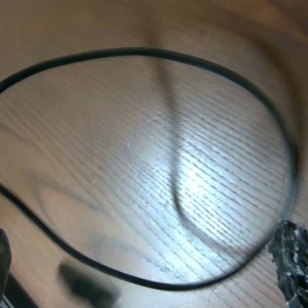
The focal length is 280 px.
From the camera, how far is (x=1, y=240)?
88 millimetres

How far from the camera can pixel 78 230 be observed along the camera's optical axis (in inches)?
10.58

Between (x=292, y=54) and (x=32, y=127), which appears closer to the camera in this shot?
(x=292, y=54)

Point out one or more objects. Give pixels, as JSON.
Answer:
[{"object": "black cable", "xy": [118, 52]}]

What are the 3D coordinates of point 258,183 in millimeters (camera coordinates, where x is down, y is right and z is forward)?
(18, 64, 176)

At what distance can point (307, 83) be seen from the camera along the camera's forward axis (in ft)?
0.499

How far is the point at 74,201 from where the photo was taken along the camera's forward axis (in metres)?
0.263

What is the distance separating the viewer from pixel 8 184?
31.4 cm

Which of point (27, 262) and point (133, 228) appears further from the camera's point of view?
point (27, 262)

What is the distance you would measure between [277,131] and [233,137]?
0.083 feet

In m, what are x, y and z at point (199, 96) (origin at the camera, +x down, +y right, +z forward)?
(-0.037, 0.029, 0.182)

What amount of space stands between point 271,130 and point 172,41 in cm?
8.4

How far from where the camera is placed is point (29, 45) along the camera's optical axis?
0.817 feet

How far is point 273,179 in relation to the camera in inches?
6.73

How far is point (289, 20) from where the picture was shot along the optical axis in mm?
150

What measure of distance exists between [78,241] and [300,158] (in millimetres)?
211

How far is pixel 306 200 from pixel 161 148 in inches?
3.78
